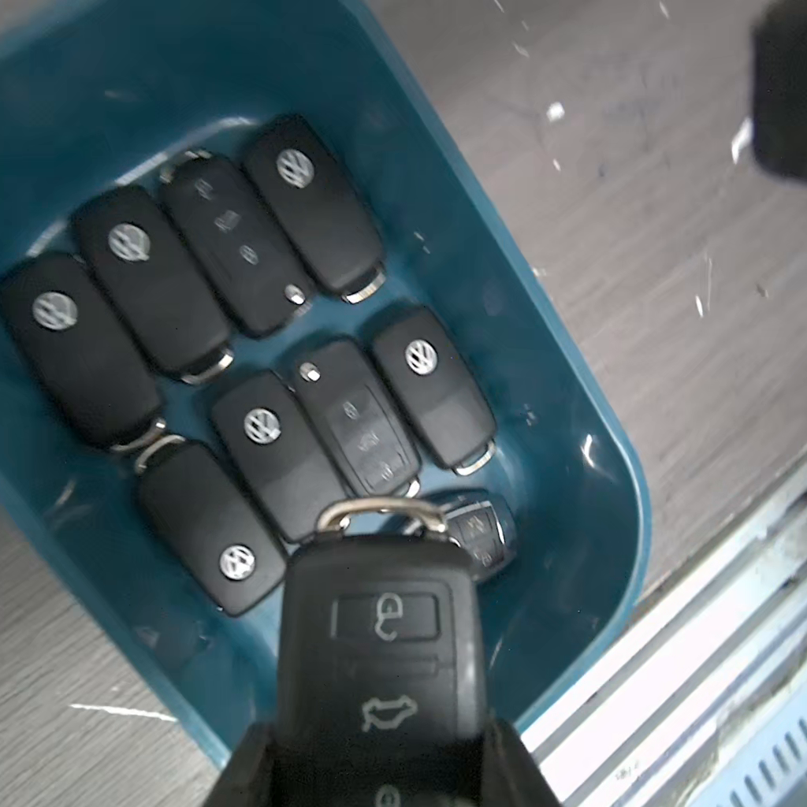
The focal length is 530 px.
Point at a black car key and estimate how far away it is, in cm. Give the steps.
Pixel: (291, 165)
Edges: (285, 231), (353, 188)
Size in the image = sqrt((353 - 285)^2 + (231 - 188)^2) = 80 px
Real size ≈ 3.2 cm
Distance from the camera = focal length * real size / size in the image = 530 * 3.2 / 80 = 21.2 cm
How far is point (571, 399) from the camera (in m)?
0.182
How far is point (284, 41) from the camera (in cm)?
17.8
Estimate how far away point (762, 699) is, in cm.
28.1
